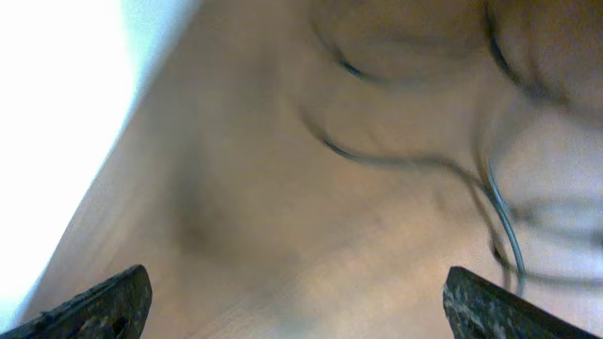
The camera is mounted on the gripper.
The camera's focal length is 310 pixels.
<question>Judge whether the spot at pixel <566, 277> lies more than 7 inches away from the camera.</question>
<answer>Yes.</answer>
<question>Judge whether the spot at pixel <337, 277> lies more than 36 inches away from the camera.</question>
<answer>No.</answer>
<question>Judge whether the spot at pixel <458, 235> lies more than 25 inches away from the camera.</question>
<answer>No.</answer>
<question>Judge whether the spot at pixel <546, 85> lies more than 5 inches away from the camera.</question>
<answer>Yes.</answer>
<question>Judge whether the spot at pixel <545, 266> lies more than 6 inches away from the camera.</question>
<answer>Yes.</answer>
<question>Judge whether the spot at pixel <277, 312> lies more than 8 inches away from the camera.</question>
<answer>Yes.</answer>
